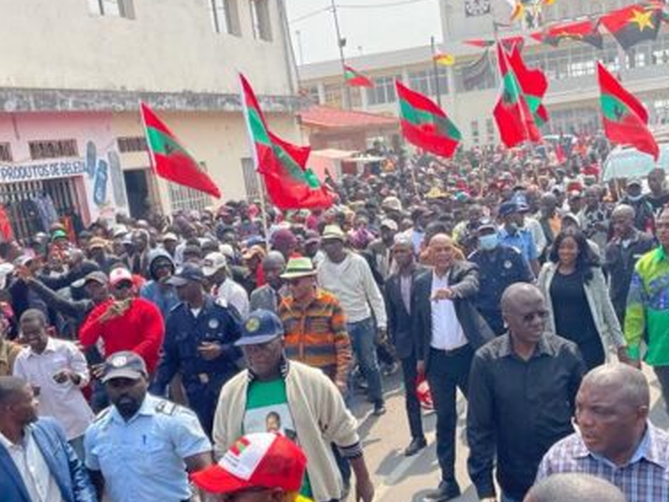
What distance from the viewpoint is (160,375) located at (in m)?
7.24

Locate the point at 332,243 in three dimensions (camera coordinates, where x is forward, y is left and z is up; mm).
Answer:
(8918, 10, 62)

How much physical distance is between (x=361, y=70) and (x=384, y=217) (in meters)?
47.9

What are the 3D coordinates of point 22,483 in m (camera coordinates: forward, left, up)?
(4.58, 1.45, -1.09)

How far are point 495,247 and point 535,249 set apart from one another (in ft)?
6.79

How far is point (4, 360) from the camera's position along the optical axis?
6.83 meters

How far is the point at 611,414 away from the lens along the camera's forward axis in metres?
3.02

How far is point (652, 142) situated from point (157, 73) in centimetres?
1297

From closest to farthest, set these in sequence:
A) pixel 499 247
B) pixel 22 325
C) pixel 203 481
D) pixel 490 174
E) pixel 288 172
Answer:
pixel 203 481, pixel 22 325, pixel 499 247, pixel 288 172, pixel 490 174

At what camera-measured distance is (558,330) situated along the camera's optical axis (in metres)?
6.76

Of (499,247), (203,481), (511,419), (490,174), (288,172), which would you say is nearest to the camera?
(203,481)

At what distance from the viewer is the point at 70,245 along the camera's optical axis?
14.8 metres

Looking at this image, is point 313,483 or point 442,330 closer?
point 313,483

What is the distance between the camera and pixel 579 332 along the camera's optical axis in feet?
22.0

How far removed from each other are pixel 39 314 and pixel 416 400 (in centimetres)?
307

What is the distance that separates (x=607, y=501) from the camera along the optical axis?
6.99 ft

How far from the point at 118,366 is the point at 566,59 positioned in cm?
5908

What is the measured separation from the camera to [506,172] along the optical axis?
82.3 ft

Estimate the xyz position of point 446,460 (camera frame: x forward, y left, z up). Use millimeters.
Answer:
(6738, -790, -1480)

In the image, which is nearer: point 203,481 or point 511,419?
point 203,481

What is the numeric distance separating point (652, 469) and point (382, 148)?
39216mm

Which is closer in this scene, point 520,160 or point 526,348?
point 526,348

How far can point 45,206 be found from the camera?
18.3 metres
